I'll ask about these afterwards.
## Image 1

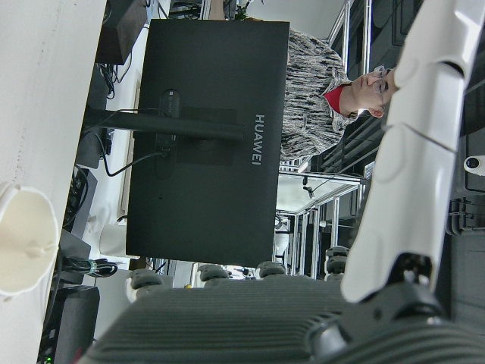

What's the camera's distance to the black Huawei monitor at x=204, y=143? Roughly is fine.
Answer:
Around 29 inches.
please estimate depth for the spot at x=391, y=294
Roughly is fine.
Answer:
Maybe 3 inches.
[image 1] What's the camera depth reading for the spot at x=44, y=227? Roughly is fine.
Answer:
Roughly 10 inches from the viewpoint.
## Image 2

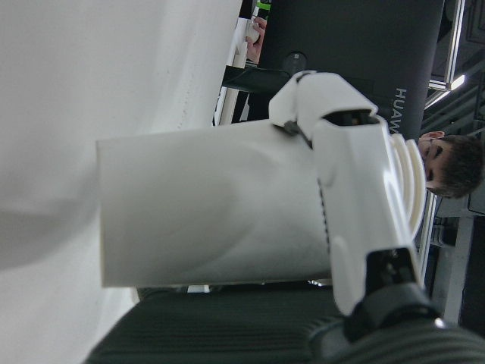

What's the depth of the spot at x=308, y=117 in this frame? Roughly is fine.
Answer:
Approximately 4 inches.
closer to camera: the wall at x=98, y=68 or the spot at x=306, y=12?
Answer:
The wall at x=98, y=68 is nearer.
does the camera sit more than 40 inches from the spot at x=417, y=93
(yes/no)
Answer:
No.
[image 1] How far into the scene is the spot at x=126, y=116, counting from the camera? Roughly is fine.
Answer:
The camera is 26 inches from the spot at x=126, y=116.
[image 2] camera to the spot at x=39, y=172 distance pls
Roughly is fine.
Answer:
I'd estimate 7 inches.
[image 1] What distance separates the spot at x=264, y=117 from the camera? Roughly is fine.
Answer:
It's 29 inches away.
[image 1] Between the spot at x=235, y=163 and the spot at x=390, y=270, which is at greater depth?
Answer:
The spot at x=235, y=163 lies farther out.
